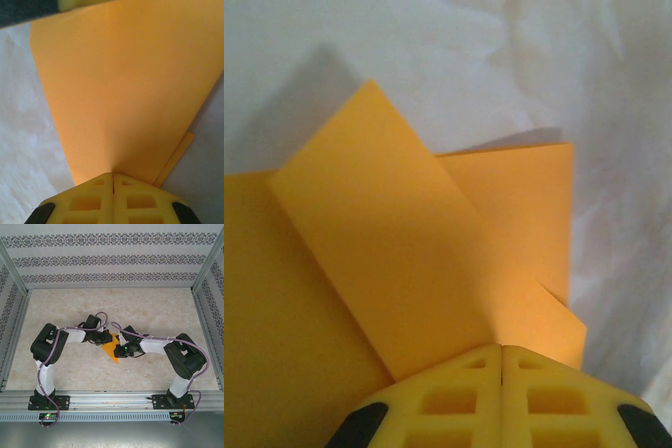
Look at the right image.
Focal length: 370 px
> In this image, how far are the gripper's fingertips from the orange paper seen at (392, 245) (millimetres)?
Around 46 mm to the orange paper seen at (392, 245).
